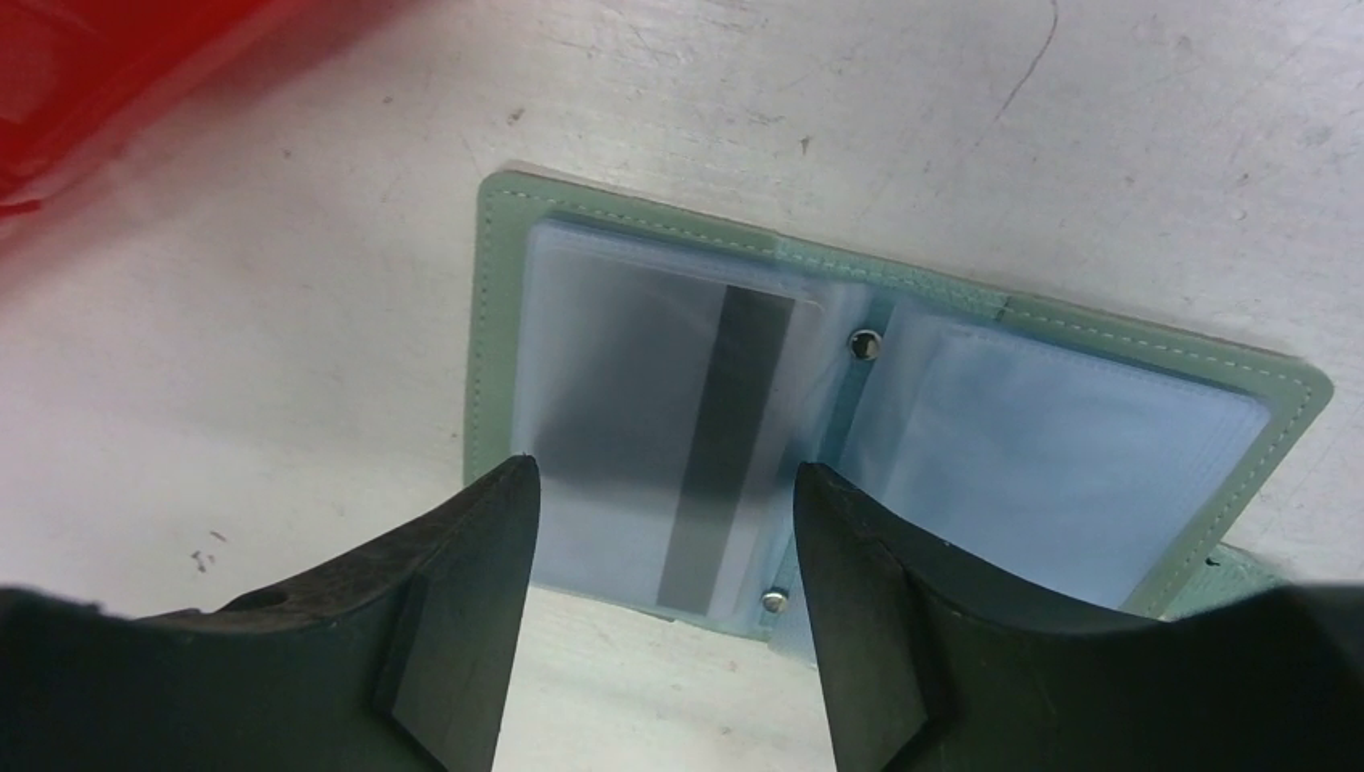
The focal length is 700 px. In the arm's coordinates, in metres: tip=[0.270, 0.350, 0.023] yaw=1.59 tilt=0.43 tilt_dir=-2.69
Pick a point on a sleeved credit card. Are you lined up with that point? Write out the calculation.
Sleeved credit card: at (636, 418)
Spot straight below the gripper: (666, 460)
Error right in the picture ≈ -0.007 m
Error up in the picture ≈ 0.010 m
Picture right, in the arm's axes = (cos(yaw), sin(yaw)) = (cos(1.59), sin(1.59)) = (-0.019, 1.000)
Picture up, in the arm's axes = (-sin(yaw), cos(yaw)) = (-1.000, -0.019)
Move = error right * picture right + error up * picture up = -0.007 * (-0.019, 1.000) + 0.010 * (-1.000, -0.019) = (-0.010, -0.007) m
Target = tip + move = (0.270, 0.350) + (-0.010, -0.007) = (0.260, 0.343) m
Distance to move = sqrt((-0.010)^2 + (-0.007)^2) = 0.012 m
Lined up (within 0.02 m)? 0.012 < 0.02, so yes
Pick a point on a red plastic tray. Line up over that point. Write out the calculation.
Red plastic tray: at (95, 65)
Spot straight below the gripper: (666, 460)
Error right in the picture ≈ -0.081 m
Error up in the picture ≈ 0.080 m
Picture right, in the arm's axes = (cos(yaw), sin(yaw)) = (cos(1.59), sin(1.59)) = (-0.019, 1.000)
Picture up, in the arm's axes = (-sin(yaw), cos(yaw)) = (-1.000, -0.019)
Move = error right * picture right + error up * picture up = -0.081 * (-0.019, 1.000) + 0.080 * (-1.000, -0.019) = (-0.078, -0.083) m
Target = tip + move = (0.270, 0.350) + (-0.078, -0.083) = (0.192, 0.267) m
Distance to move = sqrt((-0.078)^2 + (-0.083)^2) = 0.114 m
Already lined up (within 0.02 m)? 0.114 >= 0.02, so no
